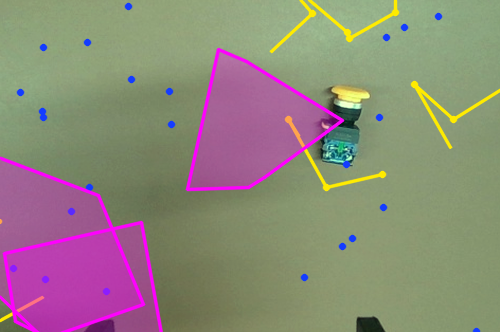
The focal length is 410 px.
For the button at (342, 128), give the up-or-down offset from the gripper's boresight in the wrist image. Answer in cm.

up by 7.9

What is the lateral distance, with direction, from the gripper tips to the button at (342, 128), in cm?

right by 9.4

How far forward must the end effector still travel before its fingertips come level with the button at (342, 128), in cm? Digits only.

26.4

